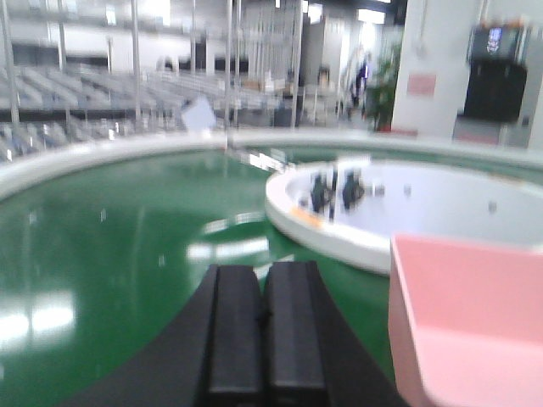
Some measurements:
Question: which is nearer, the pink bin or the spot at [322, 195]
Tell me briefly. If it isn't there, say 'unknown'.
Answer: Looks like the pink bin.

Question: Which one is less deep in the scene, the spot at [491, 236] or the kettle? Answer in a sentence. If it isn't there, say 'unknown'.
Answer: unknown

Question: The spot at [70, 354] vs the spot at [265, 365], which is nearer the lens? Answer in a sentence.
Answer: It looks like the spot at [265, 365] is nearer.

